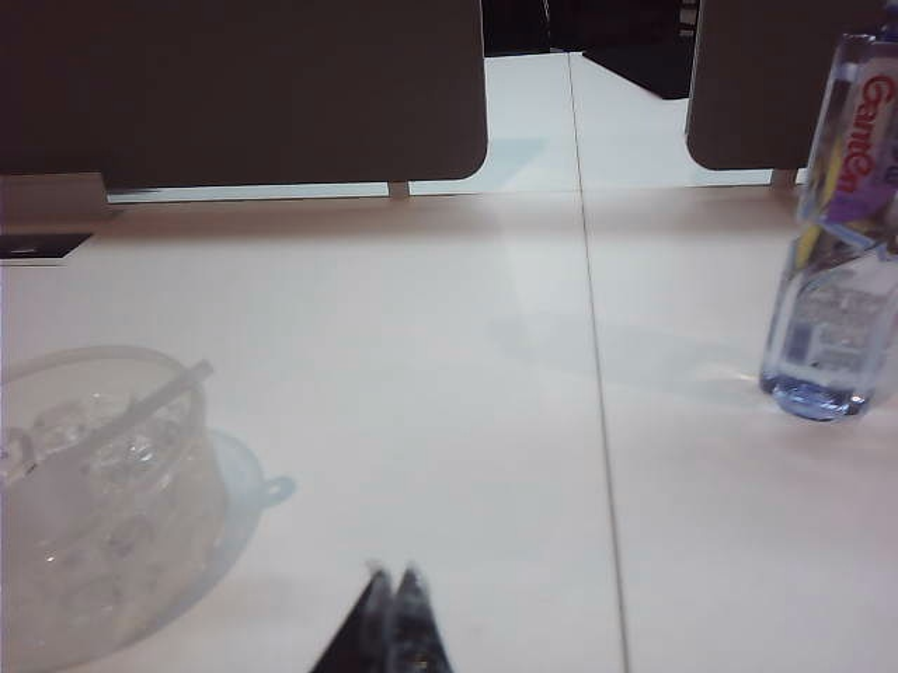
Is the bottle located at the right of the gripper, in this picture?
yes
How far does the camera sit from the bottle?
34.6 cm
